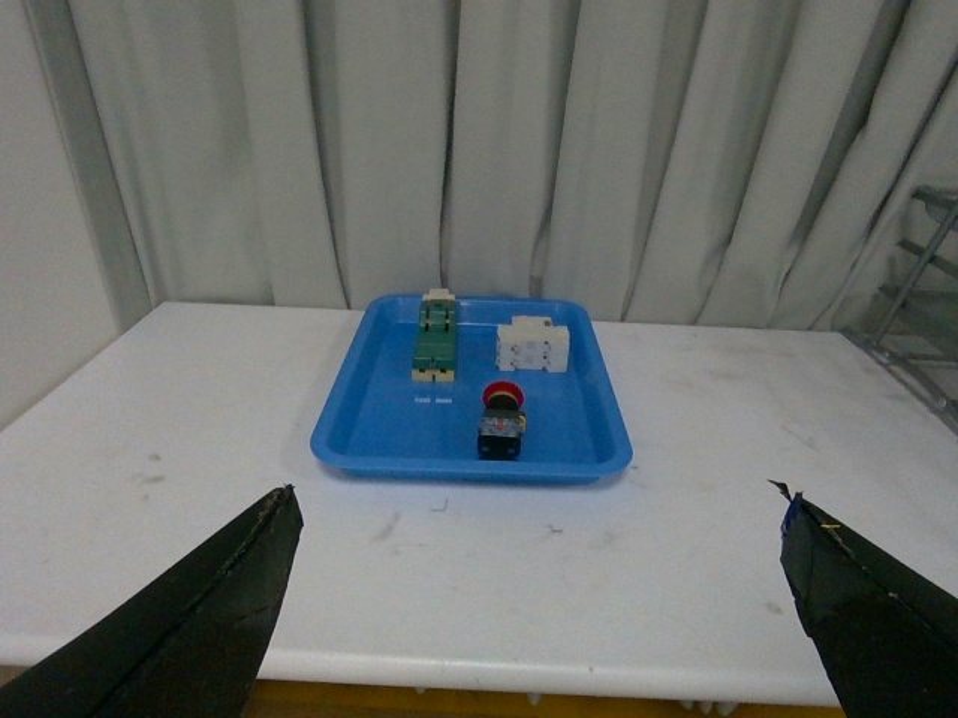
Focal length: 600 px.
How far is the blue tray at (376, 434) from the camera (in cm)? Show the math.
Actual size ≈ 25.8 cm
Opposite edges: (335, 381), (613, 393)
Apparent size = √((613 − 335)² + (393 − 381)²) = 278 px
Distance = focal length × actual size ÷ apparent size = 600 × 25.8 ÷ 278 = 55.7 cm
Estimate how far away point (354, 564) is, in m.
0.417
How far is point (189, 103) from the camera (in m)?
0.608
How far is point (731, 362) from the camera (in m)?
0.680
